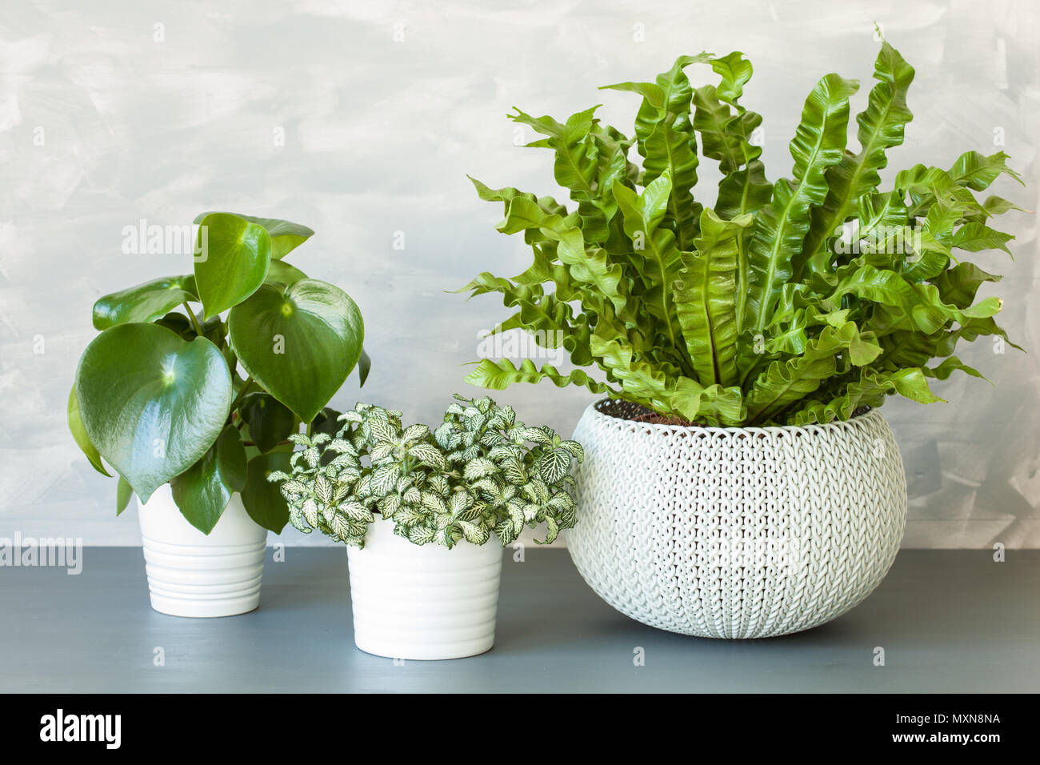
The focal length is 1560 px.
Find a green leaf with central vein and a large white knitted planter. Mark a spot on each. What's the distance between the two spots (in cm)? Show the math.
Green leaf with central vein: pixel (796, 194), depth ≈ 130.6 cm
Large white knitted planter: pixel (734, 519), depth ≈ 124.6 cm
Gap across the image ≈ 27.3 cm
Depth gap = 130.6 - 124.6 = 6.0 cm
Total distance = √(gap across the image² + depth gap²) = √(27.3² + 6.0²) = 28.0 cm
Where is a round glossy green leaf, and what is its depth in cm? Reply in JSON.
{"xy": [151, 401], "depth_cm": 128.1}
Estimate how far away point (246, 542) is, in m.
1.395
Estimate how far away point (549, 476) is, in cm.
128.9
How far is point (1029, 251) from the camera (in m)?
1.601
